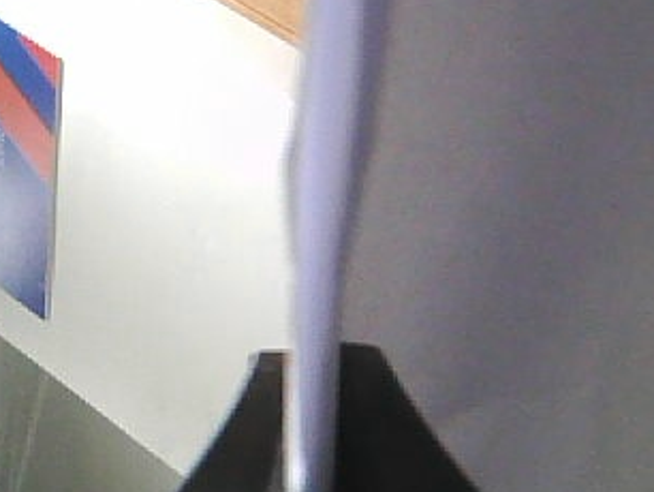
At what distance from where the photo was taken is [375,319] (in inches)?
8.99

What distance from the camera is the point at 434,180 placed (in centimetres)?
22.6

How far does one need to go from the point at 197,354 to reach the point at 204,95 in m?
0.458

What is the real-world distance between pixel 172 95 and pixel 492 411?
1.101 metres

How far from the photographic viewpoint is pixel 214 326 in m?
1.499

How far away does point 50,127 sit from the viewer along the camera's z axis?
4.788 feet

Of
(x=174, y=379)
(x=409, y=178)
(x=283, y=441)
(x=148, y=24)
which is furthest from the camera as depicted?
(x=174, y=379)

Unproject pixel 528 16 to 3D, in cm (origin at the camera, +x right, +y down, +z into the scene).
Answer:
(4.5, -5.1, 23.1)

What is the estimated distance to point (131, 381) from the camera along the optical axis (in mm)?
1709

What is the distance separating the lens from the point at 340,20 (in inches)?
4.86

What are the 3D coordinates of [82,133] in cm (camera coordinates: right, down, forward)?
(-33.3, -15.3, 142.9)

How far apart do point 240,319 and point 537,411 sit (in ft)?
4.052

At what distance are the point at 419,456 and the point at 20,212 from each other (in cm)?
160.0

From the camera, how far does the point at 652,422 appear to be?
0.245 m

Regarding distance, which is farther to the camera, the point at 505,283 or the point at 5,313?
the point at 5,313

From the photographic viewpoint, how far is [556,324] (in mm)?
234

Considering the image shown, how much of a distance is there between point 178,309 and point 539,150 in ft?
4.359

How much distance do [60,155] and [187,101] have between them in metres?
0.294

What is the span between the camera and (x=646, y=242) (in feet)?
0.747

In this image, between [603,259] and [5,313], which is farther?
[5,313]

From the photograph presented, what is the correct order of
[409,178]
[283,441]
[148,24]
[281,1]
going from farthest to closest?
1. [148,24]
2. [281,1]
3. [409,178]
4. [283,441]

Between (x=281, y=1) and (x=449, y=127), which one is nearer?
(x=449, y=127)

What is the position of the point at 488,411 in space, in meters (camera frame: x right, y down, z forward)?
(0.035, 0.036, 0.233)
